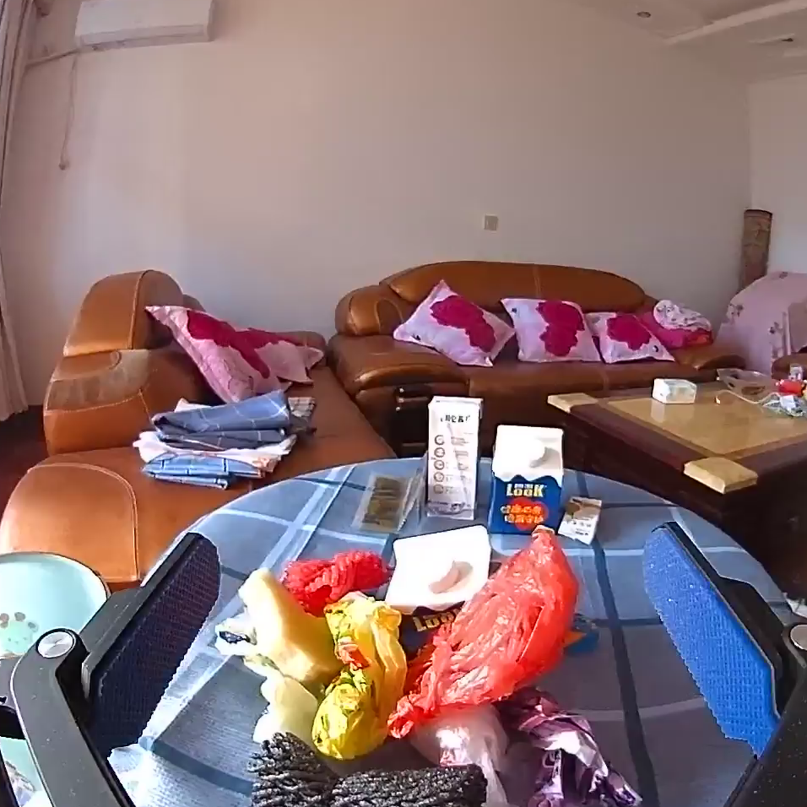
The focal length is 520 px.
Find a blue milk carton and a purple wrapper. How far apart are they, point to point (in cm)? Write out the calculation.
Blue milk carton: at (528, 455), depth ≈ 51.1 cm
Purple wrapper: at (571, 778), depth ≈ 20.3 cm
Gap in the image plane ≈ 13.5 cm
Depth gap = 51.1 − 20.3 = 30.8 cm
Straight-line distance = √(gap in the image plane² + depth gap²) = √(13.5² + 30.8²) = 33.6 cm
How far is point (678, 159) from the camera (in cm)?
341.4
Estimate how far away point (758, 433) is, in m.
1.330
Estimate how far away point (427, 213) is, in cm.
291.5
